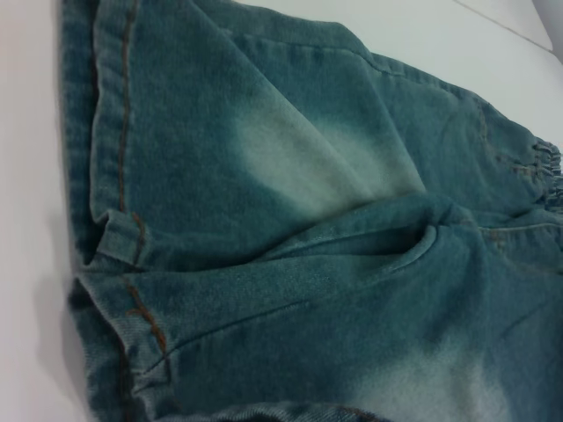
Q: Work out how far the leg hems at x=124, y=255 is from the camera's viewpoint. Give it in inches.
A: It's 8.3 in away.
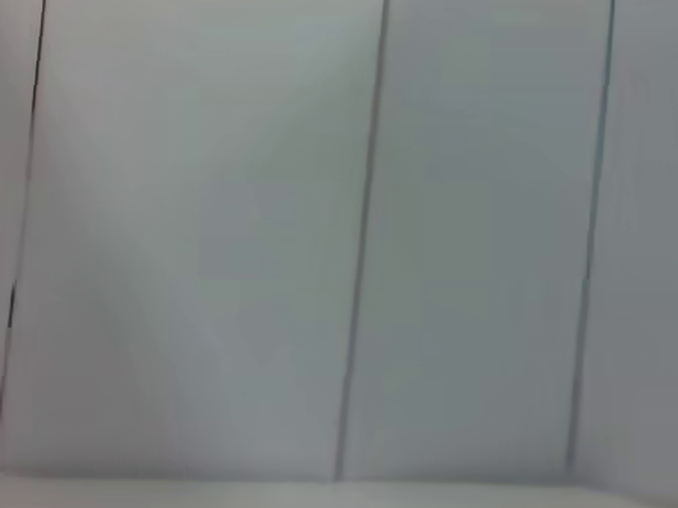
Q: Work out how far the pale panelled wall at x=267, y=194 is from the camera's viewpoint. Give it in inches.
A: It's 39.8 in away.
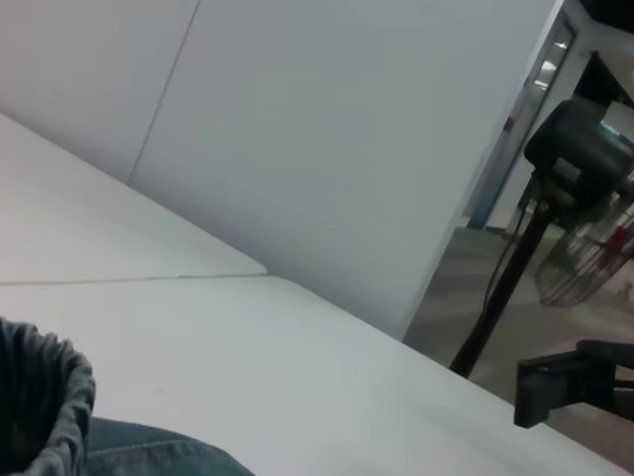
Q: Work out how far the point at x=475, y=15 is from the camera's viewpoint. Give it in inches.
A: It's 36.7 in away.
